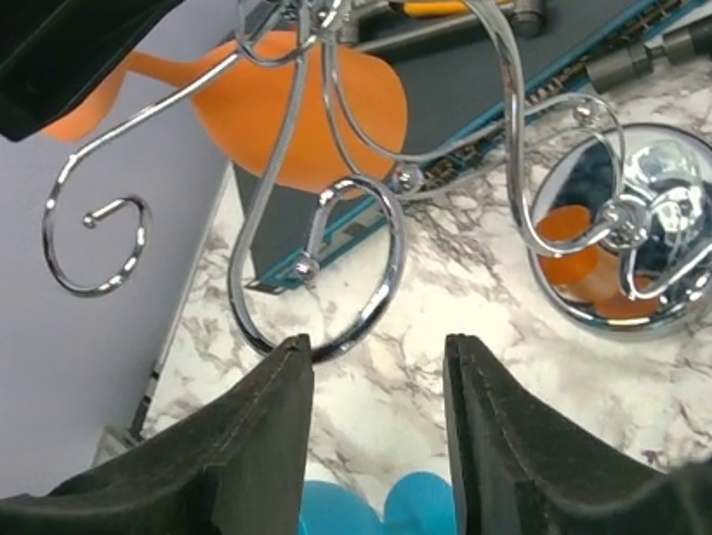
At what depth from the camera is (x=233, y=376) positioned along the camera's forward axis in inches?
27.10

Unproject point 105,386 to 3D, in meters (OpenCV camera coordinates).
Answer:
(-0.282, 0.134, 0.789)

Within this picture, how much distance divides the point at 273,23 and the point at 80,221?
55.7 centimetres

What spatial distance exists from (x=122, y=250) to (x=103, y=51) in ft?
1.913

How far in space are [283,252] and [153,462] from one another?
52.8 centimetres

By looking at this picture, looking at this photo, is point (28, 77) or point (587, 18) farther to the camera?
point (587, 18)

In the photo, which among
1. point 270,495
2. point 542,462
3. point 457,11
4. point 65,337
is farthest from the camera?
point 65,337

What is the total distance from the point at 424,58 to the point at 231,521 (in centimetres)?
50.7

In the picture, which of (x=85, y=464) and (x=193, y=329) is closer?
(x=193, y=329)

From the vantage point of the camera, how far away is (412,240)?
572 millimetres

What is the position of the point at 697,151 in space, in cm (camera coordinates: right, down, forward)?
(21.7, -7.4, 41.6)

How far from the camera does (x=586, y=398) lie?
0.449 metres

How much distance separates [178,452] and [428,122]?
1.552 ft

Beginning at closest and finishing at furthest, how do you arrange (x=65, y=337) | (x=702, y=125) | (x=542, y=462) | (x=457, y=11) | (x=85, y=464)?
(x=542, y=462) → (x=702, y=125) → (x=457, y=11) → (x=65, y=337) → (x=85, y=464)

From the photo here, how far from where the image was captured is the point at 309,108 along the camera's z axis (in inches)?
12.71

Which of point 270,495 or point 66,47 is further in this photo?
point 66,47

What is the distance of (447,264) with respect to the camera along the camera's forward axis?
545 millimetres

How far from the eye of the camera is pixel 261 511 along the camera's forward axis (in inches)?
4.22

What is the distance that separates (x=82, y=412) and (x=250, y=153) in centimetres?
55.9

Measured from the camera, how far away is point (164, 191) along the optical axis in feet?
2.532

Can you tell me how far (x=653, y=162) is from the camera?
43.2 centimetres

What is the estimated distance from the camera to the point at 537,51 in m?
0.478

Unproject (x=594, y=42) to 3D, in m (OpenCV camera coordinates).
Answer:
(0.164, -0.154, 0.454)
